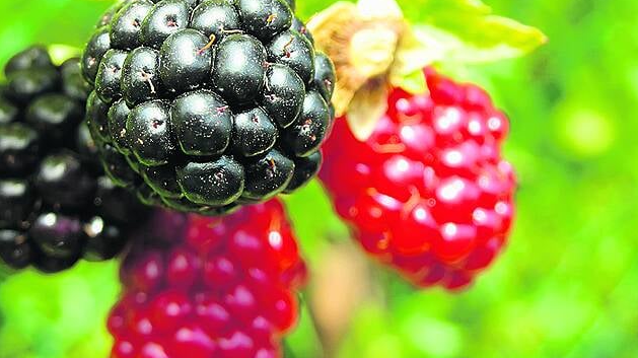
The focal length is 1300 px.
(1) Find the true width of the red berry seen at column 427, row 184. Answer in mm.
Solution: 17 mm
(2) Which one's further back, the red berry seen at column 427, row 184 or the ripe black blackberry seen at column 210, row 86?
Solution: the red berry
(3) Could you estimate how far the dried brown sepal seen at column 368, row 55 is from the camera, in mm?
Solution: 111 mm
